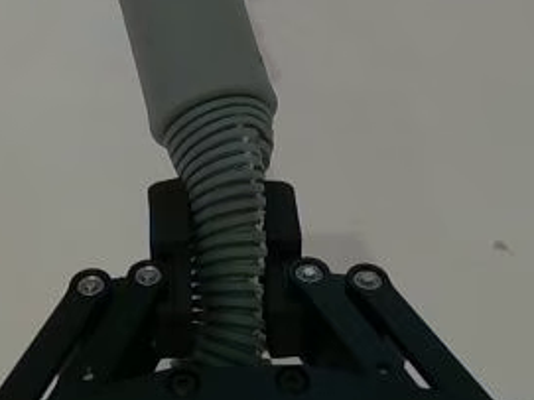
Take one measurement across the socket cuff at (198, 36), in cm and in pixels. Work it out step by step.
True size ≈ 2.7 cm
Opposite edges: (134, 56), (249, 21)
Apparent size = √((249 - 134)² + (56 - 21)²) = 120 px
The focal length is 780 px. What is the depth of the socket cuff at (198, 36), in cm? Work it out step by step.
Distance from the camera = focal length · true size / apparent size = 780 · 2.7 / 120 = 17.6 cm
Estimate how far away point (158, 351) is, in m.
0.150
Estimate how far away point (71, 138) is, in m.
0.320
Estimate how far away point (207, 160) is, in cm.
16.3
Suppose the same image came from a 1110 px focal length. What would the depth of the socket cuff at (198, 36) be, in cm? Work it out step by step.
Distance from the camera = focal length · true size / apparent size = 1110 · 2.7 / 120 = 25.0 cm
